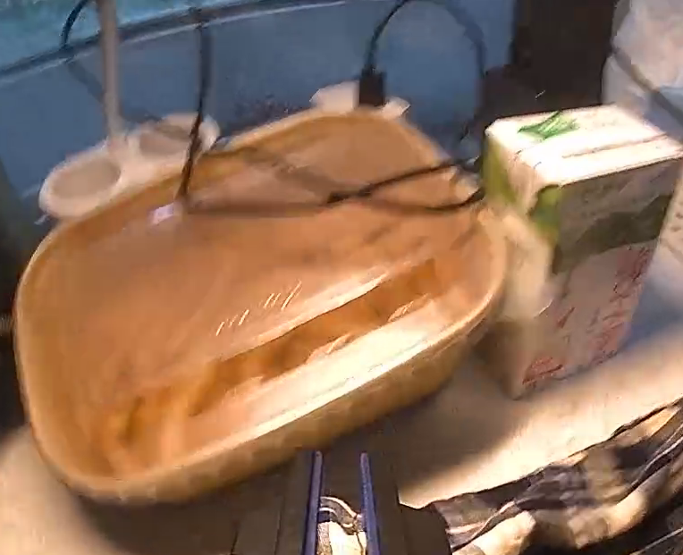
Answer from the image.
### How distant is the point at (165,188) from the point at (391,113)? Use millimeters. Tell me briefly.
Straight-line distance, the point at (391,113) to the point at (165,188): 100 millimeters.

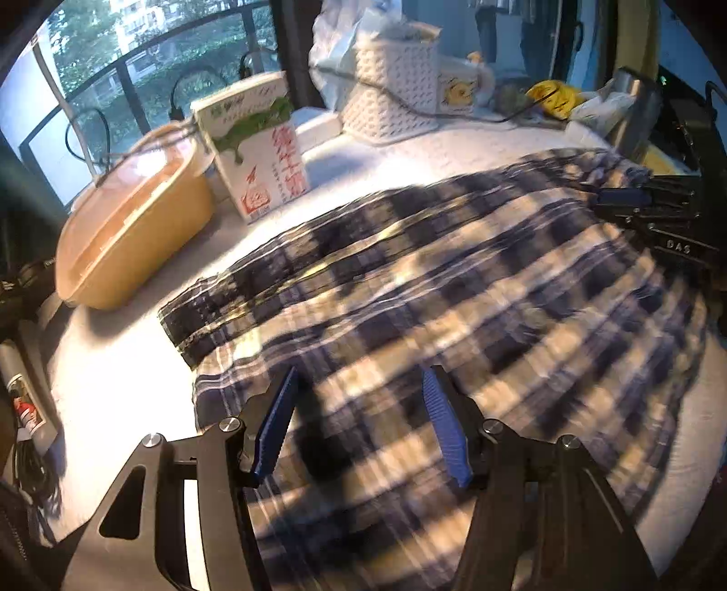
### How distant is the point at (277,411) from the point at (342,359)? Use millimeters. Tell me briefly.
Straight-line distance, the point at (342,359) to the point at (277,411): 48 millimeters.

